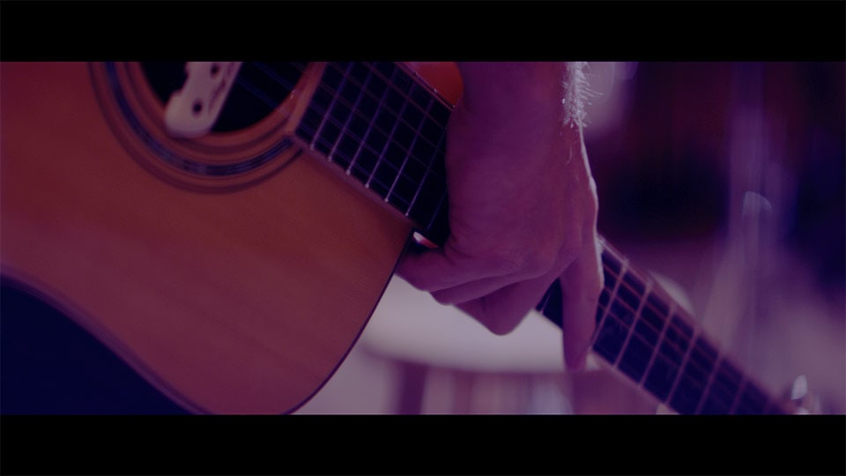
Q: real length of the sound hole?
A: 9.4 cm
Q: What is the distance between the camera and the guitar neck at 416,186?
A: 48.0 cm
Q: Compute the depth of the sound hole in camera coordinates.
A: 42.3 cm
